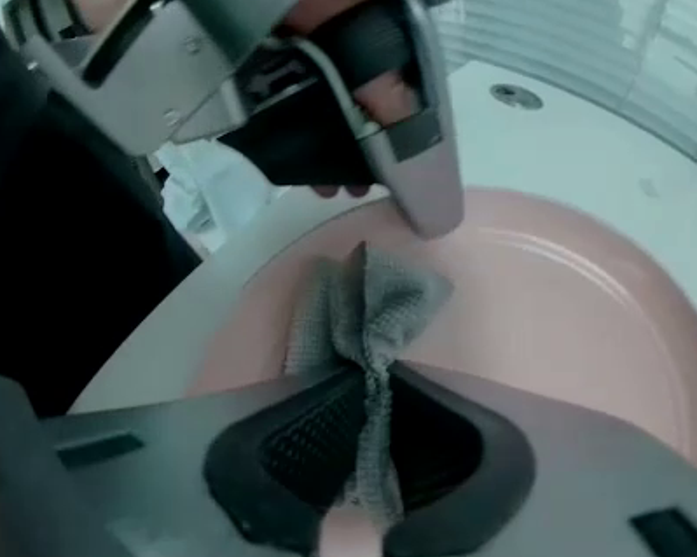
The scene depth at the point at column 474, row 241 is 130 millimeters.
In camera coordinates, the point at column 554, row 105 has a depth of 210 millimeters.
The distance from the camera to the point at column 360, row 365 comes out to 89 millimeters.
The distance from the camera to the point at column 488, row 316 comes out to 122 millimeters.
